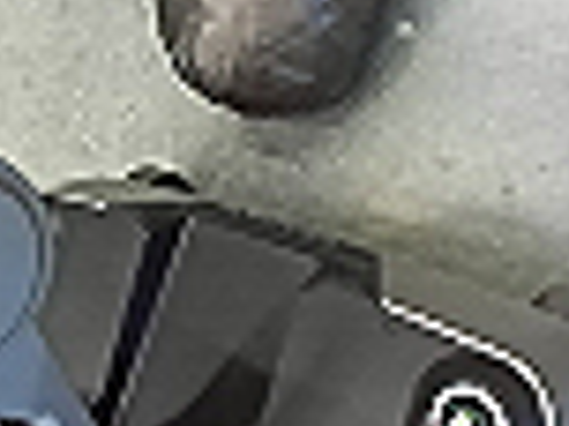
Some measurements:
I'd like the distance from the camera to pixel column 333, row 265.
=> 0.627 m from the camera.
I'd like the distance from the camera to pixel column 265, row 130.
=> 0.938 m from the camera.
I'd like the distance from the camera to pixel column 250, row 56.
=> 0.751 m from the camera.
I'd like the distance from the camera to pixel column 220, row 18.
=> 0.744 m from the camera.
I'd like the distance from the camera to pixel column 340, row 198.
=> 0.868 m from the camera.
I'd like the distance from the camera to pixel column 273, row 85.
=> 0.769 m from the camera.
